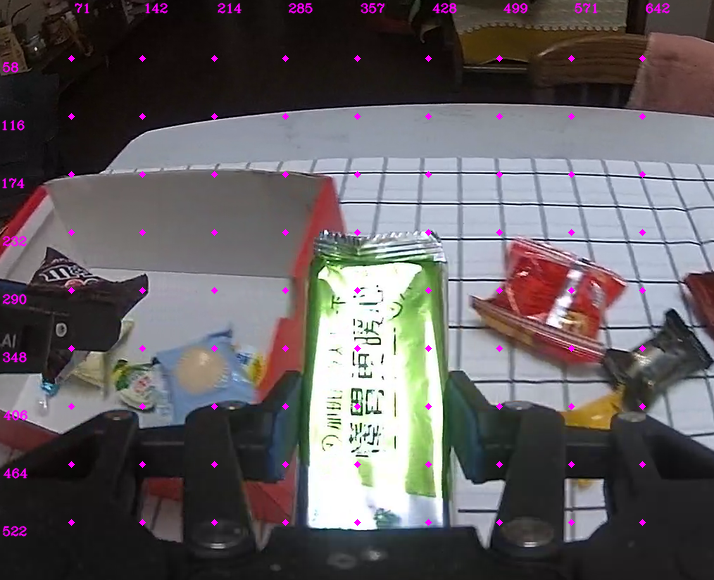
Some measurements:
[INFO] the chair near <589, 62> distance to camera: 664 mm
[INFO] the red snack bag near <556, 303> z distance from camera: 350 mm
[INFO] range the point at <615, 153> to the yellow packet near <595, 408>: 322 mm
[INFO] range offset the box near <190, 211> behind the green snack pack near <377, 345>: 258 mm
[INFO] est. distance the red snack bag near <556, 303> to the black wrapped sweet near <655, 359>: 81 mm
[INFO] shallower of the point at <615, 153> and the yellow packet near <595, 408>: The yellow packet near <595, 408>
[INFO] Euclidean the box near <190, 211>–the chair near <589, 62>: 602 mm
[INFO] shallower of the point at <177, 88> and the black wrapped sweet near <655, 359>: The black wrapped sweet near <655, 359>
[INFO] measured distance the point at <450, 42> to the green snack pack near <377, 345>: 2032 mm
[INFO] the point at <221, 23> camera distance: 2956 mm
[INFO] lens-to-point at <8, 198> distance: 1050 mm
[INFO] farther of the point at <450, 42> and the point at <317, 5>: The point at <317, 5>
